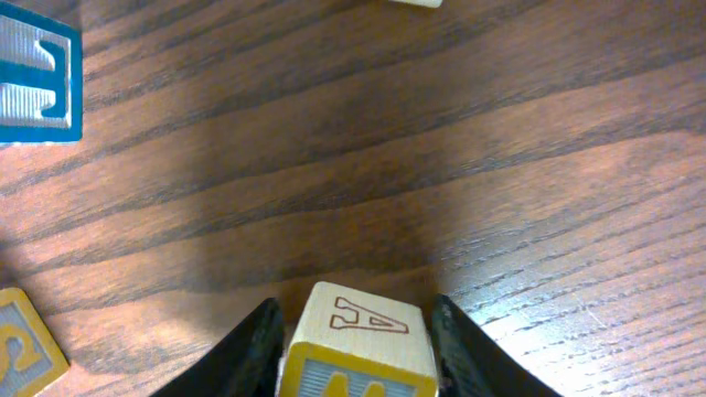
Does the pale yellow block @ (x=361, y=343) lie closer than 0.79 centimetres to the tips of the claw? Answer yes or no.
no
